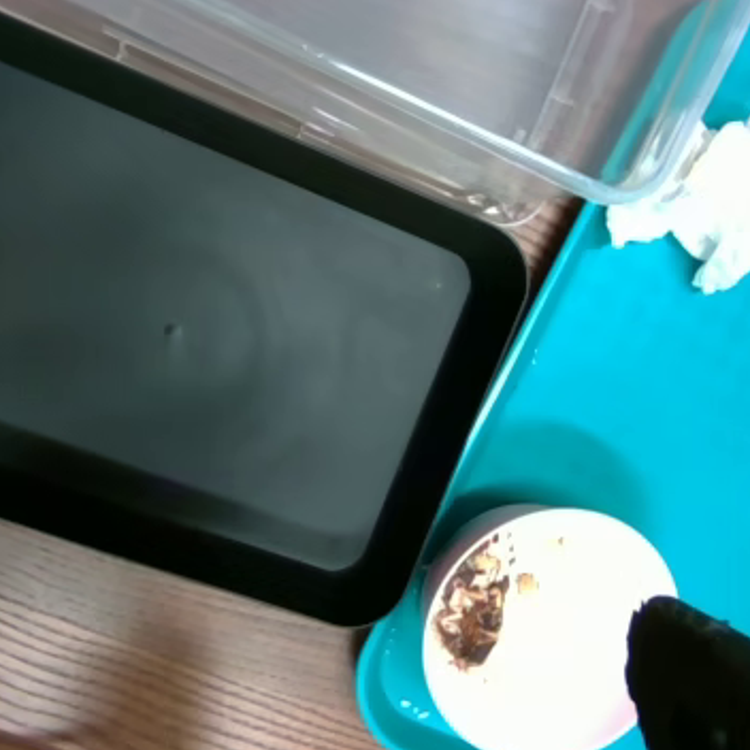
Aligning the TCP with the tissue at [714, 205] requires a shift to the right.
From the viewpoint of this photo, the tissue at [714, 205] is 313 millimeters away.
